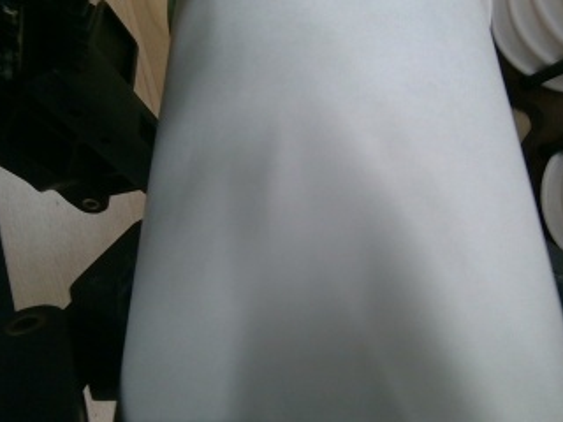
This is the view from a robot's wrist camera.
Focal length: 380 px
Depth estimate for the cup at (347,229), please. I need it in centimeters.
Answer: 5.9 centimeters
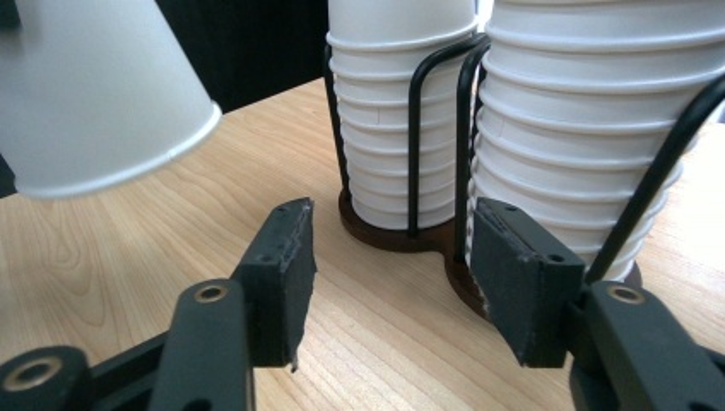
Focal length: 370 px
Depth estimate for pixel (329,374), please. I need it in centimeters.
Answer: 19.0 centimeters
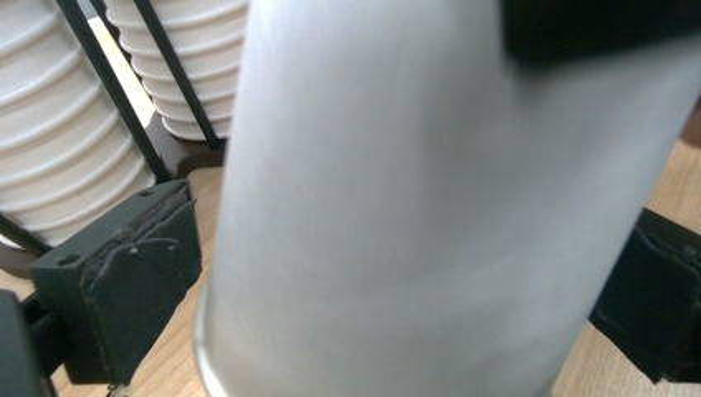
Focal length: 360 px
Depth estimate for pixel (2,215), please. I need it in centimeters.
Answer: 15.6 centimeters
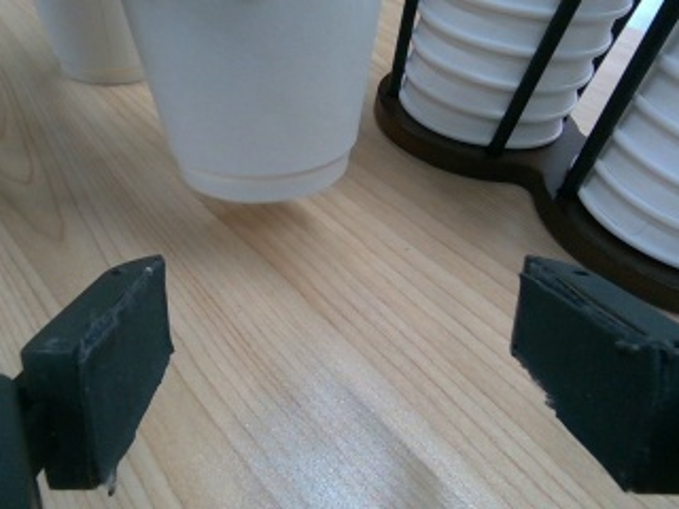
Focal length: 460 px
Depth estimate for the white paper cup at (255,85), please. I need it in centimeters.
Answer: 12.2 centimeters
